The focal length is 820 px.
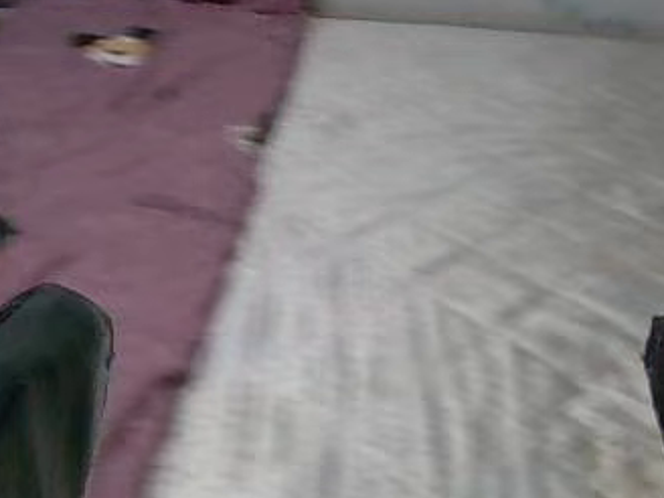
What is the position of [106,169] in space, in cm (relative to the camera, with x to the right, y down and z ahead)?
(-23.7, -8.3, 86.5)

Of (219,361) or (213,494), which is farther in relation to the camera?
(219,361)

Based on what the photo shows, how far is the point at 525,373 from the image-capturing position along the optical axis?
677mm

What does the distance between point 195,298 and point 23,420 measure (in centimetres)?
64.3

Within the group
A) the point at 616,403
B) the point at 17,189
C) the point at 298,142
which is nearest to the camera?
the point at 616,403

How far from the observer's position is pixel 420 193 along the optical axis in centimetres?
90.8

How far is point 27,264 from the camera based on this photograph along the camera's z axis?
729 millimetres

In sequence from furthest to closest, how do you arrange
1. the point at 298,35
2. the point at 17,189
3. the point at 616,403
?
the point at 298,35 → the point at 17,189 → the point at 616,403

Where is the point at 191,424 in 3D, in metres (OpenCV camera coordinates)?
(-0.106, 0.132, 0.609)

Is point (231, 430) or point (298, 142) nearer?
point (231, 430)

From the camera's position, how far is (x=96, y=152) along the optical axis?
0.892m

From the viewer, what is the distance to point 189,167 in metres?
0.873

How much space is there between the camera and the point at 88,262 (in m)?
0.735

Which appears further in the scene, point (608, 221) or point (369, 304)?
point (608, 221)

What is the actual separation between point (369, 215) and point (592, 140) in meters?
0.347

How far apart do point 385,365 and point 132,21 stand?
73.6 centimetres

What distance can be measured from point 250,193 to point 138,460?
1.221 ft

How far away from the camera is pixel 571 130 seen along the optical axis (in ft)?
3.479

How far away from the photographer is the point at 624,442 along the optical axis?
24.43 inches

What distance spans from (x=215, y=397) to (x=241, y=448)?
0.056 m

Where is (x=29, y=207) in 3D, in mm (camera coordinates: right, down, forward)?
(-297, -40, 806)

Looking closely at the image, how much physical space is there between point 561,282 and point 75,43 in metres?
0.725

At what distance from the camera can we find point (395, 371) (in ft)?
2.196
